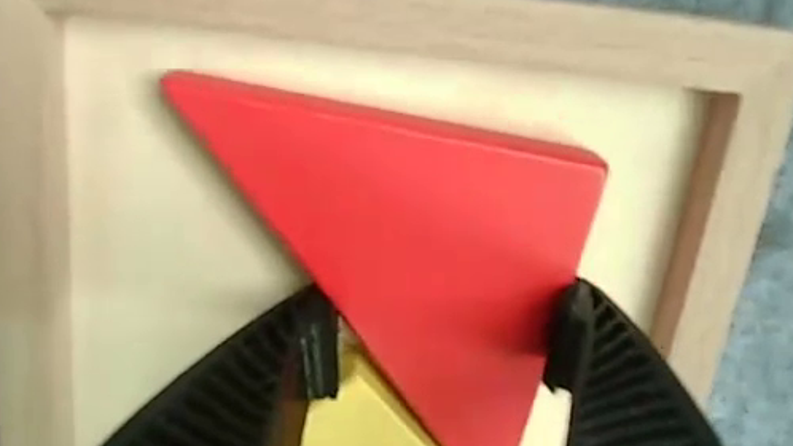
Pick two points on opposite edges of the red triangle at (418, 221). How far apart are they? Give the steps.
Physical size ≈ 4.0 cm
Opposite edges: (327, 294), (526, 138)
Apparent size = sqrt((526 - 327)^2 + (294 - 138)^2) = 253 px
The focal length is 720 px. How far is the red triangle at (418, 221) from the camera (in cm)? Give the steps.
Distance = focal length * physical size / apparent size = 720 * 4.0 / 253 = 11.4 cm
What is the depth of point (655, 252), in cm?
12.4
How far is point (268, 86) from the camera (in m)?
0.112
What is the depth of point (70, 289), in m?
0.122
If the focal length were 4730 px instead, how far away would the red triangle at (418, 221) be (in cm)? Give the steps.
Distance = focal length * physical size / apparent size = 4730 * 4.0 / 253 = 74.8 cm
